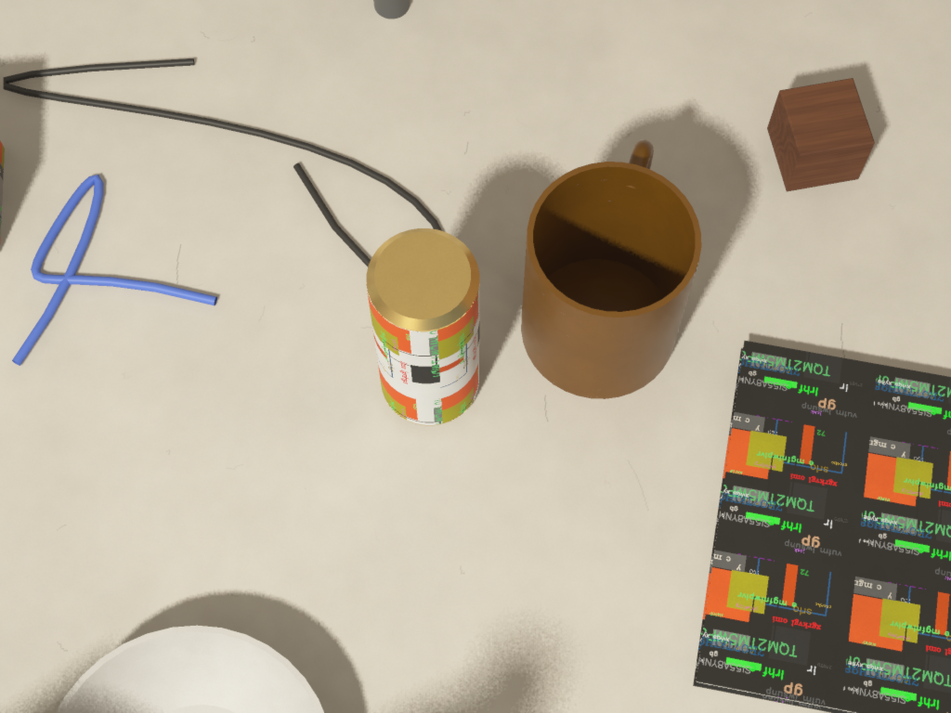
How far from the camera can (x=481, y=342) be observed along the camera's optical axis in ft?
2.855

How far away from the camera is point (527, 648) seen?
80.5 cm

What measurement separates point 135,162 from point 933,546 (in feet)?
1.602

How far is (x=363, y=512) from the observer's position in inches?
32.78

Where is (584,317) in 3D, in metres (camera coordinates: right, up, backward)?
(0.053, 0.019, -0.765)

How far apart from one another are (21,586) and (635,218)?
37.0cm

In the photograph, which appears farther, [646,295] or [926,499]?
[646,295]

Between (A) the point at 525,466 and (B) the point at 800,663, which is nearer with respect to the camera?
(B) the point at 800,663

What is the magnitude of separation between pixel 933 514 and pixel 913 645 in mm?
70

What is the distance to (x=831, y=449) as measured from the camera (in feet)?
2.734

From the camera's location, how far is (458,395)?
32.31 inches

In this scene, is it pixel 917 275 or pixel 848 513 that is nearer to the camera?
pixel 848 513

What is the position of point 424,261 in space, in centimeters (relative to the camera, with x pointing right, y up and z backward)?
(-2.4, 4.4, -74.0)

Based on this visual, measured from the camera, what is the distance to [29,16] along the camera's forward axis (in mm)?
952

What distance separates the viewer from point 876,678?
78.7 centimetres

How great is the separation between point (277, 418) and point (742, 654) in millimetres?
273

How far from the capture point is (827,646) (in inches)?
31.22
